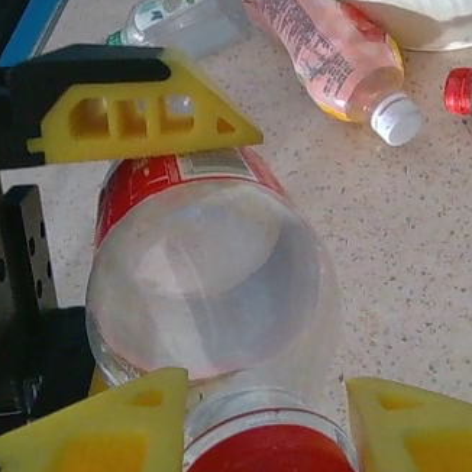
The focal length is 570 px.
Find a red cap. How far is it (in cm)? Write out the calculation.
Position in the image: (462, 80)
Endpoints: (461, 68), (461, 115)
Span in pixels = 115 - 68 = 47 px
Actual span ~ 2.9 cm
Depth = focal length * actual span / span in pixels = 570 * 2.9 / 47 = 35.2 cm
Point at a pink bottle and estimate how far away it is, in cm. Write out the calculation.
Position in the image: (346, 60)
Endpoints: (301, 80), (364, 16)
Span in pixels = sqrt((364 - 301)**2 + (80 - 16)**2) = 90 px
Actual span ~ 6.2 cm
Depth = focal length * actual span / span in pixels = 570 * 6.2 / 90 = 39.3 cm
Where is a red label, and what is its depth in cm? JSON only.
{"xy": [138, 178], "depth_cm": 14.9}
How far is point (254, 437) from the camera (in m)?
0.080
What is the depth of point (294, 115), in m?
0.464
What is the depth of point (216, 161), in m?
0.152
